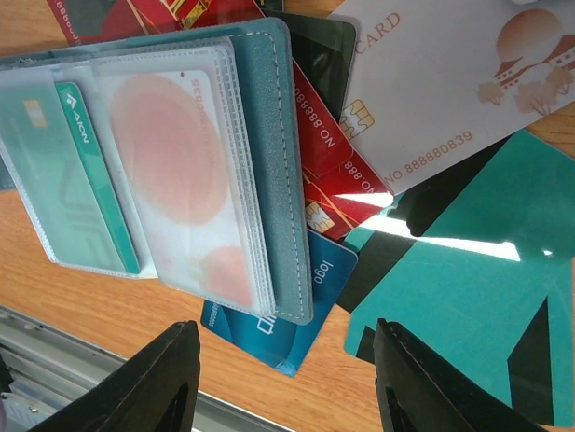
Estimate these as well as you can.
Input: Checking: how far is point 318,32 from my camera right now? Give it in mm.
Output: 102
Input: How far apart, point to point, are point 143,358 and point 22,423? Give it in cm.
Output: 39.8
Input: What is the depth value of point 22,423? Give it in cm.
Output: 35.1
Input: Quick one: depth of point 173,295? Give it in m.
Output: 0.184
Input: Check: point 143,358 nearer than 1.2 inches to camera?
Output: no
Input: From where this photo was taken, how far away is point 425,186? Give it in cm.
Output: 11.0
